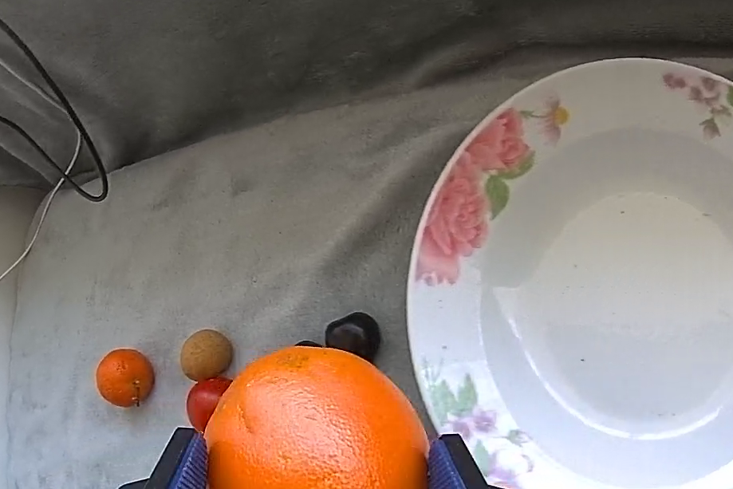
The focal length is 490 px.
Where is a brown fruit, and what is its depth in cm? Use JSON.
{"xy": [205, 356], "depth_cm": 25.3}
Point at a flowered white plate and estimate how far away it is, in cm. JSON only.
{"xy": [639, 287], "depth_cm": 15.7}
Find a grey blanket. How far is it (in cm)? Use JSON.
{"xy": [285, 13], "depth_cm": 20.6}
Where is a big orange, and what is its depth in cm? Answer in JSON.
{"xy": [316, 446], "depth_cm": 11.3}
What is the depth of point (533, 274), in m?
0.178
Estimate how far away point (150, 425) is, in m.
0.300
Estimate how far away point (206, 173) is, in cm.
29.9
